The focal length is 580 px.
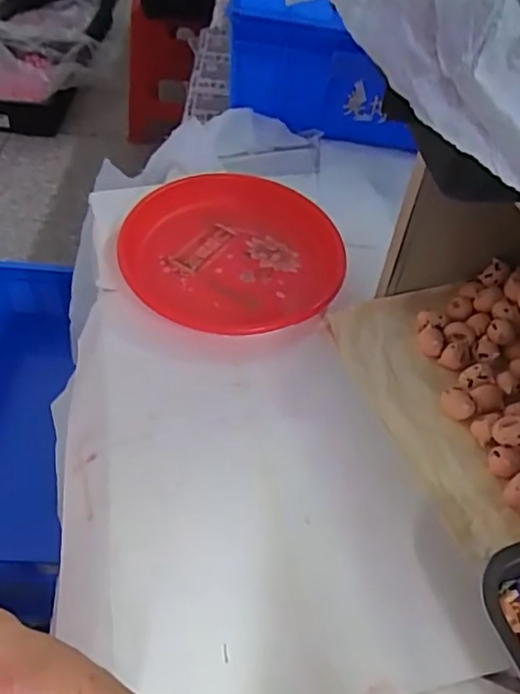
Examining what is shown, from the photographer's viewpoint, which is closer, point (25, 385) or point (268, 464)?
point (268, 464)

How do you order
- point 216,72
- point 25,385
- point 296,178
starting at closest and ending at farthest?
point 296,178, point 216,72, point 25,385

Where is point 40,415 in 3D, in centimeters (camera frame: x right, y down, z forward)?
(-42.5, 13.3, 111.7)

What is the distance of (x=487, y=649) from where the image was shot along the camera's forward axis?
1.297 ft

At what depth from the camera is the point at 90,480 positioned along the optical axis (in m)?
0.474

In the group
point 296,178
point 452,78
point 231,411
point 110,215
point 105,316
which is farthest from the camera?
point 296,178

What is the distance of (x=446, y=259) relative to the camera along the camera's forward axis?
57.4cm

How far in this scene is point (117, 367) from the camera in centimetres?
54.7

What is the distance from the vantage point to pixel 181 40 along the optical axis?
215.4 centimetres

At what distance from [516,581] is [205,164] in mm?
612

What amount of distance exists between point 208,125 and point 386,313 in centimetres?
39.0

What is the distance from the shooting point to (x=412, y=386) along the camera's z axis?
541 millimetres

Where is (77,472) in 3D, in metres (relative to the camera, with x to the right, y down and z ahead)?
(-0.154, 0.106, 0.484)

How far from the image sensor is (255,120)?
2.619 ft

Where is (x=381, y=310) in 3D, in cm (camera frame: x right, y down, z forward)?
(12.4, -3.7, 59.2)

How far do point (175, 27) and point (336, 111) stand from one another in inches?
62.08

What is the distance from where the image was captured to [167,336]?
56.1 centimetres

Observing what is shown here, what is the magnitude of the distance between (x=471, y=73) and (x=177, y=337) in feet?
1.338

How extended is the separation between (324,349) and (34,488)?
2.245 ft

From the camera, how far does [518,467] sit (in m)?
0.473

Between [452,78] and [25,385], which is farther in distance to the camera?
[25,385]

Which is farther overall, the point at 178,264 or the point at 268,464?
the point at 178,264

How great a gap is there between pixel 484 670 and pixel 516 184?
33.4cm
